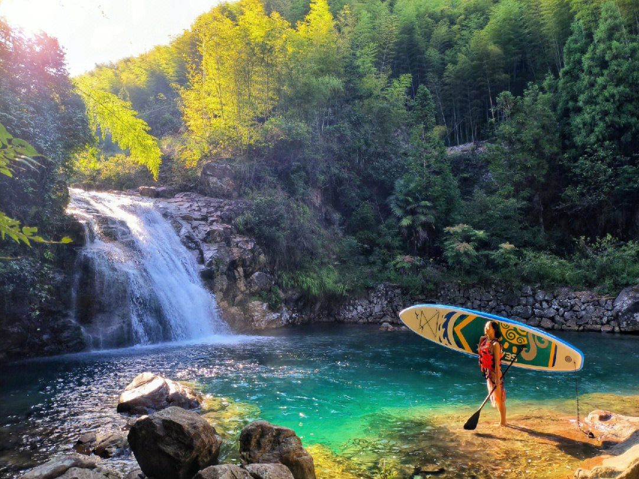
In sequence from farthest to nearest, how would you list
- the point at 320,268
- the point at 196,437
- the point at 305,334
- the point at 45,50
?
the point at 320,268 → the point at 305,334 → the point at 45,50 → the point at 196,437

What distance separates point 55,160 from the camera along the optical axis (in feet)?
33.3

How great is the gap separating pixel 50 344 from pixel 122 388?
4.16m

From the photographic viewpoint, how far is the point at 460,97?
24895 mm

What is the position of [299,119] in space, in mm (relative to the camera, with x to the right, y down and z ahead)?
(-888, -5282, 19249)

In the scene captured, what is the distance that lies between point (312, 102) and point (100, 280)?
12433 mm

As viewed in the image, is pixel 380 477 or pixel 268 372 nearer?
pixel 380 477

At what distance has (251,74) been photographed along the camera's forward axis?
1834 cm

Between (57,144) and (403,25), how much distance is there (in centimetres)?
2309

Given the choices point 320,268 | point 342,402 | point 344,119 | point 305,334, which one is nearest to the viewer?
point 342,402

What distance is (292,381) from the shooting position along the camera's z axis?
7.93m

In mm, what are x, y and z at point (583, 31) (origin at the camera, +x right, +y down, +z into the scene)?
(11245, -8875, 18569)

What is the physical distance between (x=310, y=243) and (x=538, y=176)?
404 inches

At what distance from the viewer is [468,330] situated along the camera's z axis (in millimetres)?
7181

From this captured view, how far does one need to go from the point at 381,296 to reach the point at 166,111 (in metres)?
20.4

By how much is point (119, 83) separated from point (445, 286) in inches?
1116

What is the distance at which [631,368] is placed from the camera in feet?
29.2

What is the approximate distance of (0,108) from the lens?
8.76 m

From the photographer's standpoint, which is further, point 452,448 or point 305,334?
point 305,334

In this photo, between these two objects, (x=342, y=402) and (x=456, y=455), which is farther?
(x=342, y=402)

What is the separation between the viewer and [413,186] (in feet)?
58.5

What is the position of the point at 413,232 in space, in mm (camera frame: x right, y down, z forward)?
(3907, -298, 18206)

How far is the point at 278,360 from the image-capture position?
31.2ft
